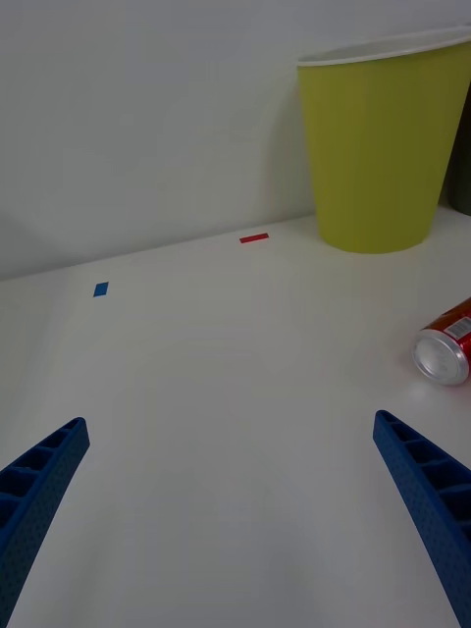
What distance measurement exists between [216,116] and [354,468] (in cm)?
49.3

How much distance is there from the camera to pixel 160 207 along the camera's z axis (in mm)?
617

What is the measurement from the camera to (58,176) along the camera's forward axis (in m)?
0.572

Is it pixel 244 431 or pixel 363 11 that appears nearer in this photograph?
pixel 244 431

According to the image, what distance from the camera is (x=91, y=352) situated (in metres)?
0.450

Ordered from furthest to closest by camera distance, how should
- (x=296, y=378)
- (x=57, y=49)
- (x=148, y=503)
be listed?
(x=57, y=49)
(x=296, y=378)
(x=148, y=503)

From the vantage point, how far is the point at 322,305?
1.474 feet

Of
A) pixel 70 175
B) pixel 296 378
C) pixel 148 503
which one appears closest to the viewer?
pixel 148 503

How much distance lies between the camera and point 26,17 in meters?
0.463

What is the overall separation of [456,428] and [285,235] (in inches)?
15.55

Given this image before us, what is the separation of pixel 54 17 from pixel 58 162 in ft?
0.566

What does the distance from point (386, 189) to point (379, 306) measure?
0.145 m

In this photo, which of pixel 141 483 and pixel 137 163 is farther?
pixel 137 163

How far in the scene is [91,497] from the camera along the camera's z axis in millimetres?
296

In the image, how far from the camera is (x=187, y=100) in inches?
21.01

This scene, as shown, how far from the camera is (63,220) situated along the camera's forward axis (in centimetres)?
61.2

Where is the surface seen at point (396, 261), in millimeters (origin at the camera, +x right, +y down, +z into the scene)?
(211, -71, 498)

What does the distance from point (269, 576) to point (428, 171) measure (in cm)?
44.7

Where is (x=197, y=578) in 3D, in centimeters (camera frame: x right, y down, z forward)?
(-2.3, 16.3, 23.8)

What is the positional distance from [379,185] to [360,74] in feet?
0.408

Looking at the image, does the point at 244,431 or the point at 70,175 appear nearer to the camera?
the point at 244,431

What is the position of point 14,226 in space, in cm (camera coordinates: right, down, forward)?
(-35.0, -14.3, 61.0)

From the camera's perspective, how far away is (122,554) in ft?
0.844
